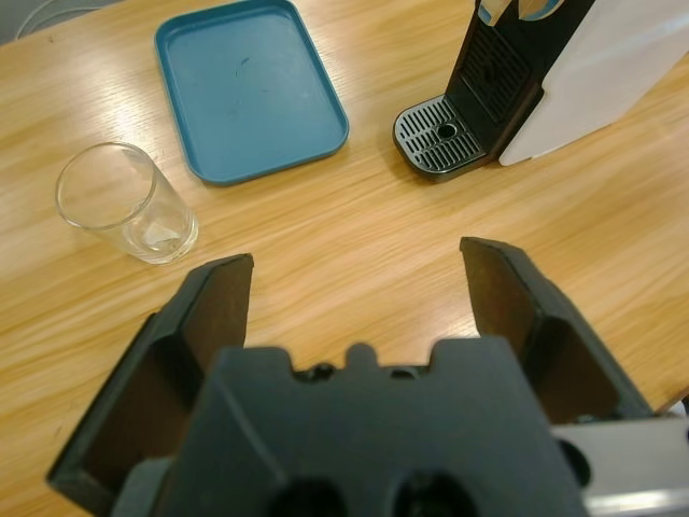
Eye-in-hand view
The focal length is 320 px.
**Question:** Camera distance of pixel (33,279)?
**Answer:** 0.288 m.

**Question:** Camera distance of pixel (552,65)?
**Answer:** 0.223 m.

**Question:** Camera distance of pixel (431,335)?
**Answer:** 0.292 m.

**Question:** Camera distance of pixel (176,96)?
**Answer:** 0.349 m.

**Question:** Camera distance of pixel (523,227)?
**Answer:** 0.328 m.

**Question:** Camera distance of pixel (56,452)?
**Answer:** 0.249 m.

